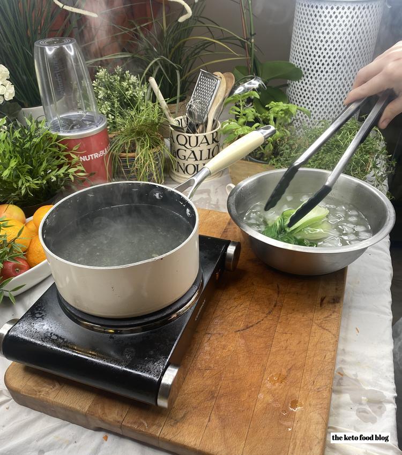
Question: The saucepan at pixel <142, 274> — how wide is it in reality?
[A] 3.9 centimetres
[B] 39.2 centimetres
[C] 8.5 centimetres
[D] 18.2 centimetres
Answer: [D]

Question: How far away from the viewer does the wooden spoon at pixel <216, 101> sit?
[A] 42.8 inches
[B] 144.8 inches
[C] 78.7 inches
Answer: [A]

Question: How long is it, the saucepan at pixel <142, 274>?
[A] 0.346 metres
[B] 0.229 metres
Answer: [A]

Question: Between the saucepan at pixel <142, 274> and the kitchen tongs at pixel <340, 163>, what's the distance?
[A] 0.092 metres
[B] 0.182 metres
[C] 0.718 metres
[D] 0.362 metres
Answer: [D]

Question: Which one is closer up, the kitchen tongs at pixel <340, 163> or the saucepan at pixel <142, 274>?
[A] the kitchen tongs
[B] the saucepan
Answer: [B]

